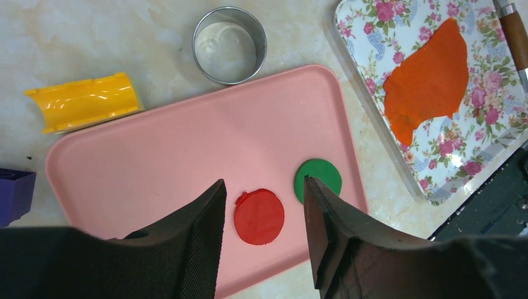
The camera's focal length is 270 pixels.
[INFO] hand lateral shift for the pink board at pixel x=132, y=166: Left 13.6 cm
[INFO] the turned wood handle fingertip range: 42.9 cm
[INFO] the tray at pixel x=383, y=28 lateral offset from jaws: Right 13.9 cm
